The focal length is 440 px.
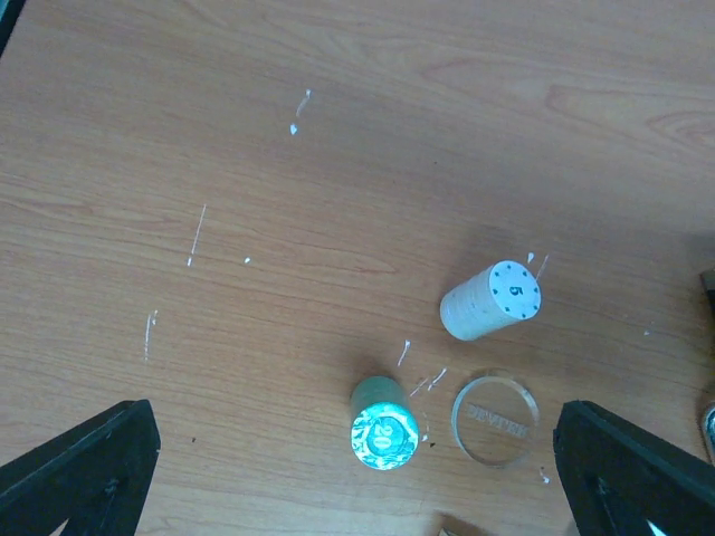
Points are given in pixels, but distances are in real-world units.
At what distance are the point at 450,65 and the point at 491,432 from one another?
286 mm

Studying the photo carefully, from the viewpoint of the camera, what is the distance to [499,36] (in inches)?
14.36

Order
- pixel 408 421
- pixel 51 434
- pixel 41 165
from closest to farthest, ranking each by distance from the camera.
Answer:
pixel 408 421 → pixel 51 434 → pixel 41 165

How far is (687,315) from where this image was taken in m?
0.337

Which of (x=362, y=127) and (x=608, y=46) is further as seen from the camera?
(x=608, y=46)

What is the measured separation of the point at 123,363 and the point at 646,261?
39.3 centimetres

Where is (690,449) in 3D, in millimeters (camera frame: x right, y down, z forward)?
(248, 132, 317)

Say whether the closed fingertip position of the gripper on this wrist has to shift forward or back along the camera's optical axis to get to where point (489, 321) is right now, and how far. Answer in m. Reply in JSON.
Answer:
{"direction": "forward", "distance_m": 0.175}

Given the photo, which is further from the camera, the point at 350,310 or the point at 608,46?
the point at 608,46

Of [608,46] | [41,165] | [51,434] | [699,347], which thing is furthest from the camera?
[608,46]

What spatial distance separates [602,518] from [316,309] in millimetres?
240

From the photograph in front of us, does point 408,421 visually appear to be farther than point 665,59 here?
No

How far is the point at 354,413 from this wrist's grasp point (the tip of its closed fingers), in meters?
0.166

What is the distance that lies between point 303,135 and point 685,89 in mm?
333

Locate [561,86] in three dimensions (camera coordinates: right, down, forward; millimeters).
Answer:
(174, -154, 362)

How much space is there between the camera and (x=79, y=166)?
30.8 centimetres

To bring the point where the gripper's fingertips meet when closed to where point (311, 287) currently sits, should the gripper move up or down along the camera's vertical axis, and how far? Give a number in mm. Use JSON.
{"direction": "up", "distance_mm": 22}

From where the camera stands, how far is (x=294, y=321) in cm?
30.4

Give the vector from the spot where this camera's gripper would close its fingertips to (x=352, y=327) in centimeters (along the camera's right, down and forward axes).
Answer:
(-0.1, 0.6, 21.3)

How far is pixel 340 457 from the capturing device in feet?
0.954

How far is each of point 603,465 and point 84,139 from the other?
0.359m

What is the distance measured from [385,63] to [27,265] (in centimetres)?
30.1

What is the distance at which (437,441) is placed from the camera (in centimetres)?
30.0

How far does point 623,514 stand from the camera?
7.8 centimetres

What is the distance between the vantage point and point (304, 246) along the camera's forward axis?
315 millimetres

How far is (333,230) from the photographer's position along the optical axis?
12.57 inches

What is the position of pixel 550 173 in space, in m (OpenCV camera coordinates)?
(0.157, -0.077, 0.346)
